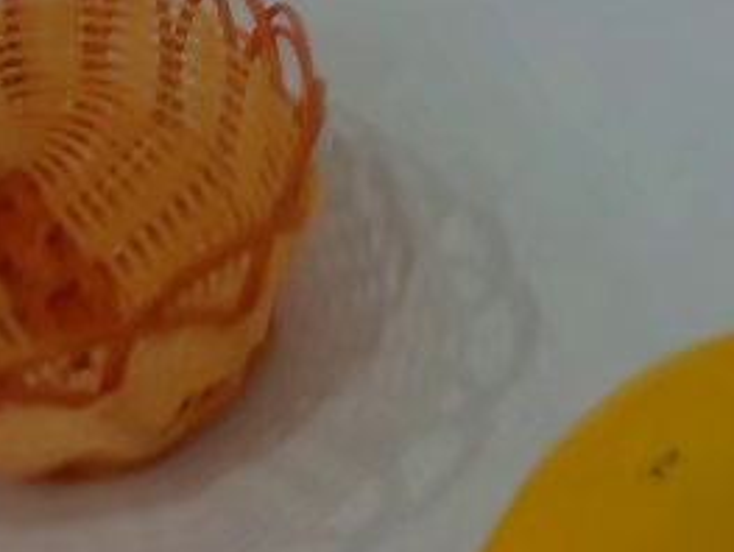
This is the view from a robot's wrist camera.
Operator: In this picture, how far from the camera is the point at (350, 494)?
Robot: 278 millimeters.
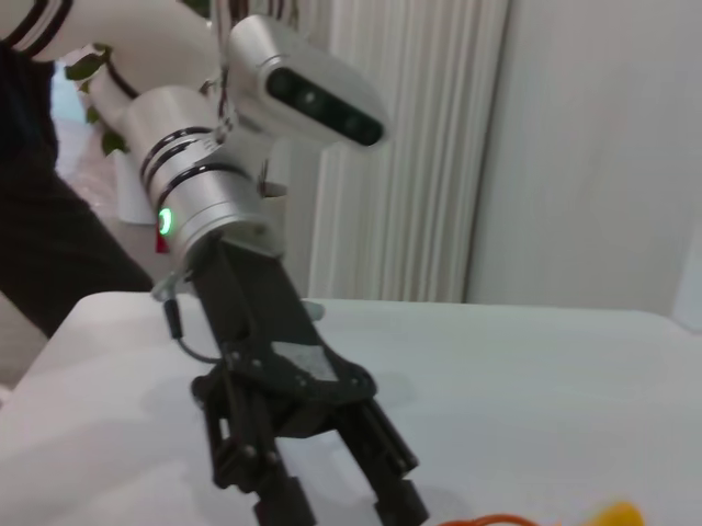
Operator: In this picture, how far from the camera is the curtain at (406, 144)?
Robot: 1683 millimeters.
